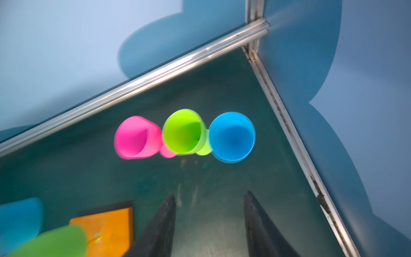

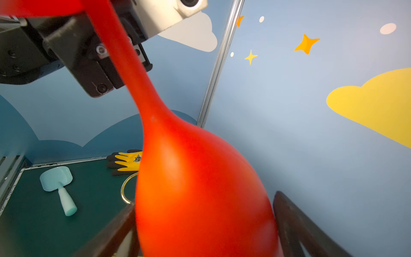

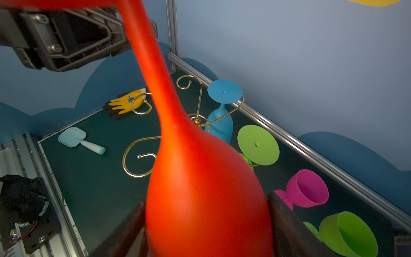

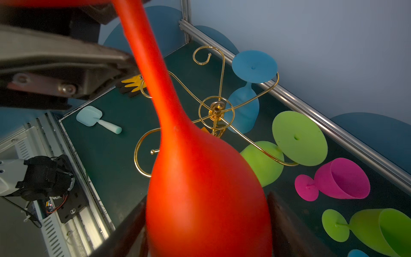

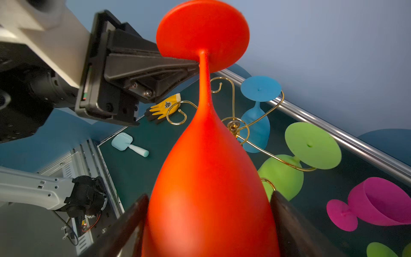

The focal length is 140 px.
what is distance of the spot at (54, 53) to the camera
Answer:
4.4 inches
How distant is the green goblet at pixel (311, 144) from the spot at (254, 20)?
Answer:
20.6 inches
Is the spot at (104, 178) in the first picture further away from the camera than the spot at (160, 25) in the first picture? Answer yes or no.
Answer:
yes
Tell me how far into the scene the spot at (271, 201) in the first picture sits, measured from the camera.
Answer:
14.1 inches
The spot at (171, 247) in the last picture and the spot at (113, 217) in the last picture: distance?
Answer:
22.6 inches
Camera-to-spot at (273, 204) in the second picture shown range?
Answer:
3.7 inches
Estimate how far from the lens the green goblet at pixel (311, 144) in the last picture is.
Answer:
8.6 inches
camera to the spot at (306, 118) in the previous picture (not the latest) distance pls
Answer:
8.5 inches
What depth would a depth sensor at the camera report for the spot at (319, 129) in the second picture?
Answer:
16.4 inches
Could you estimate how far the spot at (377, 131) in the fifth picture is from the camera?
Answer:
17.9 inches
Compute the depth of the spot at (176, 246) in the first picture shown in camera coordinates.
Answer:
15.1 inches
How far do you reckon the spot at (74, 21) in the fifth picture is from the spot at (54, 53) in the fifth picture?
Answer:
1.5 inches
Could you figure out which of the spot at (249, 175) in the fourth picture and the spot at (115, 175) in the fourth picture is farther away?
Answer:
the spot at (115, 175) in the fourth picture
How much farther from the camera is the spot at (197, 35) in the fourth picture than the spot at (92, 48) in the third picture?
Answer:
23.6 inches
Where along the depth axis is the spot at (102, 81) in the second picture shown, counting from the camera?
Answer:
4.7 inches
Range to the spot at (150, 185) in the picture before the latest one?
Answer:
3.0 inches
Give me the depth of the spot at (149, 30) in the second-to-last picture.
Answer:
2.4 inches
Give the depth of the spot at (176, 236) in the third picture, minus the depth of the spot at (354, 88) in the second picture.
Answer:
-11.7 inches
